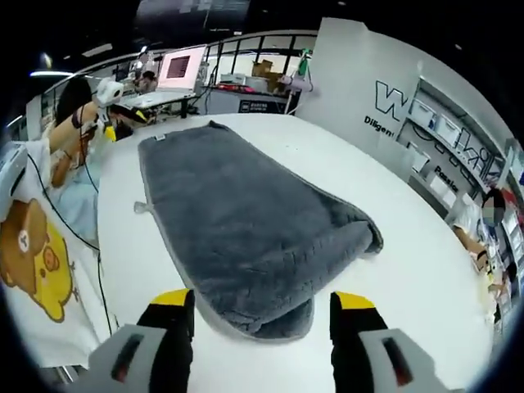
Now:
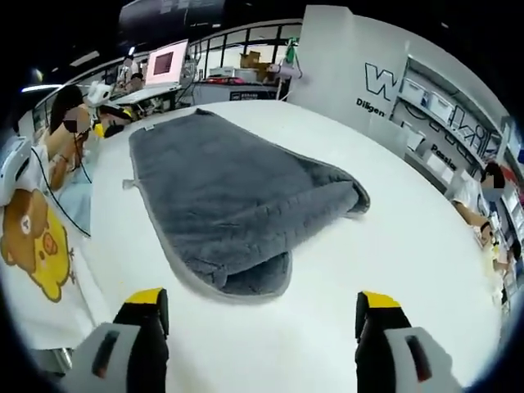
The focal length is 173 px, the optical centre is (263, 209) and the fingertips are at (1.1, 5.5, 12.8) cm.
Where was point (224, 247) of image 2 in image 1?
[257, 297]
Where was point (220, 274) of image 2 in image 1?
[255, 325]
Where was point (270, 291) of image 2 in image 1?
[296, 334]
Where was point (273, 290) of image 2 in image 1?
[298, 332]
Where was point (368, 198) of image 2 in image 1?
[382, 240]
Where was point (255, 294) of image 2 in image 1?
[283, 337]
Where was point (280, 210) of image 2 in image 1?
[305, 255]
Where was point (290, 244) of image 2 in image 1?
[315, 290]
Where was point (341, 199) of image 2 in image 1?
[358, 241]
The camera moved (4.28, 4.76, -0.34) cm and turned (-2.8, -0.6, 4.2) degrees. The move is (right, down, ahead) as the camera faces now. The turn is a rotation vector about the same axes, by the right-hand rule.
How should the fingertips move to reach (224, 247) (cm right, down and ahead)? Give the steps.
Same point in image 1: (257, 297)
Lens distortion: small
With the camera's turn undone = (257, 297) rotated by (2.8, 0.6, -4.2) degrees = (265, 287)
Disparity in x = 265 - 224 = 41 px
Pixels from centre = 265 - 263 = 2 px
Depth = (focal length × move right - pixels from centre × move ahead) / disparity = (173 × 4.28 - 2 × (-0.34)) / 41 = (740.44 - (-0.68)) / 41 = 741.12 / 41 = 18.1 cm
Right of the camera ≈ -4.2 cm
Down from the camera ≈ 4.1 cm
Offset = (right, down, depth) - fingertips = (-4.2, 4.1, 18.1) - (1.1, 5.5, 12.8) = (-5.3, -1.4, 5.3) cm
Is that point where the fingertips would close? no
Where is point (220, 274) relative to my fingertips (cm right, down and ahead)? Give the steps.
Same point in image 1: (255, 325)
Lens distortion: noticeable, but triangulation still works here
With the camera's turn undone = (255, 325) rotated by (2.8, 0.6, -4.2) degrees = (265, 313)
Disparity in x = 265 - 220 = 45 px
Pixels from centre = 265 - 263 = 2 px
Depth = (focal length × move right - pixels from centre × move ahead) / disparity = (173 × 4.28 - 2 × (-0.34)) / 45 = (740.44 - (-0.68)) / 45 = 741.12 / 45 = 16.5 cm
Right of the camera ≈ -4.4 cm
Down from the camera ≈ 6.6 cm
Offset = (right, down, depth) - fingertips = (-4.4, 6.6, 16.5) - (1.1, 5.5, 12.8) = (-5.5, 1.1, 3.7) cm
Is that point where the fingertips would close? no
